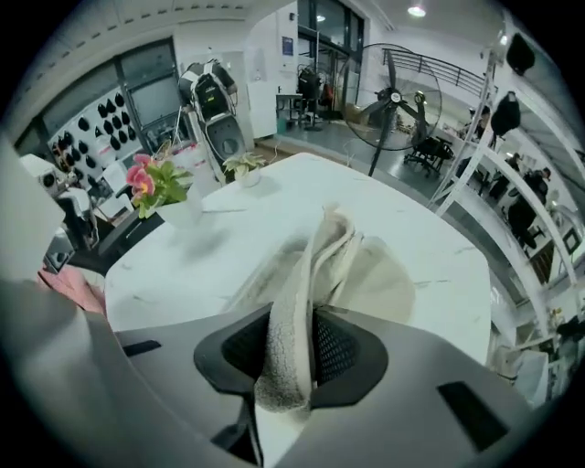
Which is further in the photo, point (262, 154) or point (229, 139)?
point (262, 154)

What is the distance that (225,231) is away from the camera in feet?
0.760

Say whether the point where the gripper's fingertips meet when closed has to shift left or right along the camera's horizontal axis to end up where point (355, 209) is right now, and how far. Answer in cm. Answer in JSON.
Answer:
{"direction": "right", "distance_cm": 13.5}

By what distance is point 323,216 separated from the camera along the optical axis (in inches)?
10.08

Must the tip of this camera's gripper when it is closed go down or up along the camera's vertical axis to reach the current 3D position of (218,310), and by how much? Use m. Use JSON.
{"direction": "down", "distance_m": 0.041}

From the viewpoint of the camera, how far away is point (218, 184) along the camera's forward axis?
1.792m

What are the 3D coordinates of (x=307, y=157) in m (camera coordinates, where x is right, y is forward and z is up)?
(0.048, 0.430, 0.270)

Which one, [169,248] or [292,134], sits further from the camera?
[292,134]

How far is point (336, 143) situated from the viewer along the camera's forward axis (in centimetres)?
202.1

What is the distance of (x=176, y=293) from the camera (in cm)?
16.1

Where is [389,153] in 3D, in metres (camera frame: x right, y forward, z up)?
(1.664, 1.881, 1.449)

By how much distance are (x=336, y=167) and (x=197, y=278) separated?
0.441m

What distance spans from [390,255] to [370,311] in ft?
0.363

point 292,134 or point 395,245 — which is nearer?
point 395,245

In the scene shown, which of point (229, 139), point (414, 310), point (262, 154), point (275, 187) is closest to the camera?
point (414, 310)

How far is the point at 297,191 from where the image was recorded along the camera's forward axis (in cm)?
30.3

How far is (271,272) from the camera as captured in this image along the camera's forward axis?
183 millimetres

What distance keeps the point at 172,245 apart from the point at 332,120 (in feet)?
16.992

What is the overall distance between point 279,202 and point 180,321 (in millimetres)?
263

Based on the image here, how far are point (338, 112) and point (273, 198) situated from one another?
5.297 m

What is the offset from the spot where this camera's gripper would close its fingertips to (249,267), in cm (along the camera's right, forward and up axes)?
(-5.7, 8.5, 0.9)

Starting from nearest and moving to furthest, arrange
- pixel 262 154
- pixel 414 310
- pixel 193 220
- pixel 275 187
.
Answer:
pixel 414 310 → pixel 193 220 → pixel 275 187 → pixel 262 154

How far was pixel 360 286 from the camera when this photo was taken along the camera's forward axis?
0.503 ft

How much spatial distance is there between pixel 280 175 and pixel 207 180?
209.8cm

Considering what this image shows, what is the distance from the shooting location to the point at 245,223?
9.58 inches

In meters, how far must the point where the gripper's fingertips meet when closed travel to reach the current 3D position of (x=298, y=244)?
0.118

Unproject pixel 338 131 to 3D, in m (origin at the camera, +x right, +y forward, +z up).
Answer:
(1.040, 2.632, 2.430)
